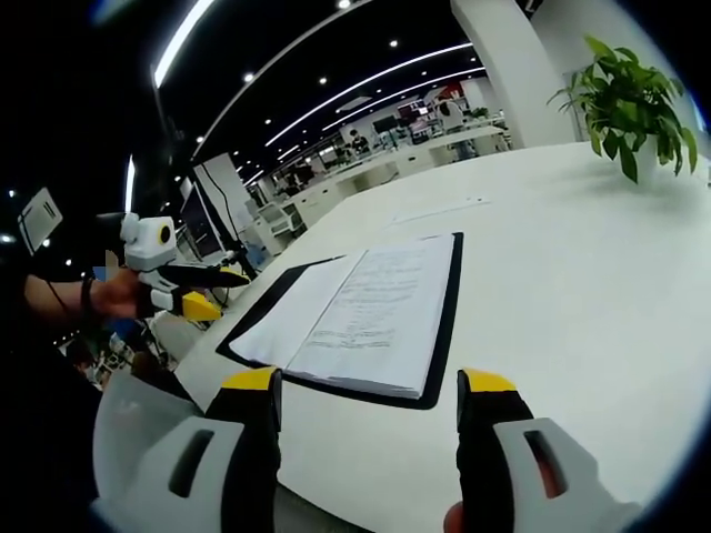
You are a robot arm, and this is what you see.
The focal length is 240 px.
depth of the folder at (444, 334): 9.3 in
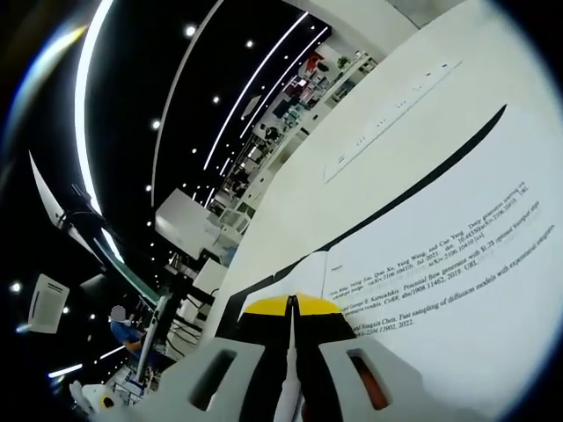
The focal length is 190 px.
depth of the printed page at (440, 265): 2.6 in
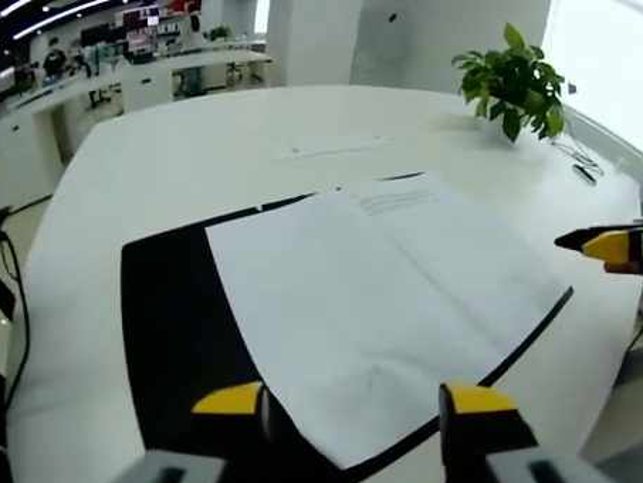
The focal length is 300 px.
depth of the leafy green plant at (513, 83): 25.6 in
